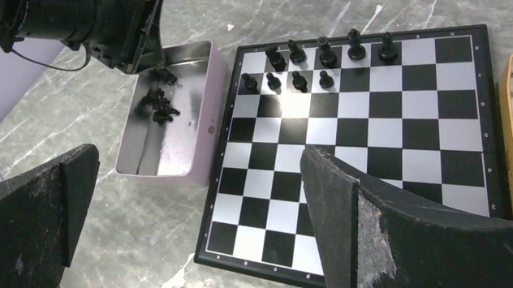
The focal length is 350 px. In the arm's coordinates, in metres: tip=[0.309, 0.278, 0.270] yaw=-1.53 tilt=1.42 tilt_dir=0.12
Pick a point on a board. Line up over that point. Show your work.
Board: pixel (403, 118)
Going straight down, the gripper lands at: (311, 244)
Error right in the image ≈ 0.108 m
Error up in the image ≈ 0.114 m
Image right, in the arm's axes = (cos(yaw), sin(yaw)) = (cos(-1.53), sin(-1.53)) = (0.041, -0.999)
Image up, in the arm's axes = (-sin(yaw), cos(yaw)) = (0.999, 0.041)
Move = error right * image right + error up * image up = 0.108 * (0.041, -0.999) + 0.114 * (0.999, 0.041) = (0.118, -0.103) m
Target = tip + move = (0.309, 0.278) + (0.118, -0.103) = (0.427, 0.175) m
Distance to move = sqrt(0.118^2 + (-0.103)^2) = 0.157 m
Already lined up (within 0.02 m)? 0.157 >= 0.02, so no
